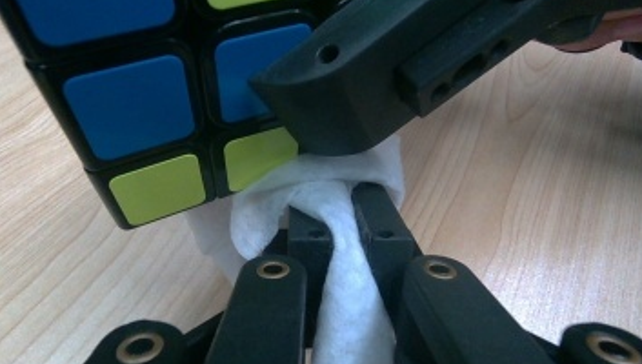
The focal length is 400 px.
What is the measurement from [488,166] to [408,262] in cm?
10.6

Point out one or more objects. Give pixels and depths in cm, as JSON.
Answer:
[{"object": "white wet wipe", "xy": [339, 250], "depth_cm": 9.3}]

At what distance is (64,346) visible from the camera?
0.397ft

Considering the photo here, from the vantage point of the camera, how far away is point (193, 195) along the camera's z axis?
2.41 inches

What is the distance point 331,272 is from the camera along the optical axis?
9.1cm

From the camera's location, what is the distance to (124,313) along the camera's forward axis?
129 mm

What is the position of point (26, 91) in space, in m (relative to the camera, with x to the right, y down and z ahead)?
(-0.146, -0.045, 0.186)

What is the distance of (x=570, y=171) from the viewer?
181mm

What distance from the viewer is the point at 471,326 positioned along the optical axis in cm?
6.7

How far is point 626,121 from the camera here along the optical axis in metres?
0.202

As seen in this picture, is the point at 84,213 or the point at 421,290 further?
the point at 84,213

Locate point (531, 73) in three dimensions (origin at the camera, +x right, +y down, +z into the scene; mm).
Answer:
(112, -58, 219)

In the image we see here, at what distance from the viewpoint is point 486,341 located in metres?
0.063

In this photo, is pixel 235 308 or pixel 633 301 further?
pixel 633 301

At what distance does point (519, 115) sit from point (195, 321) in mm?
175

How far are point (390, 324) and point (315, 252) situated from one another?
0.93 inches

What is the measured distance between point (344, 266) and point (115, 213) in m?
0.052

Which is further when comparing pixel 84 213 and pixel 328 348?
pixel 84 213
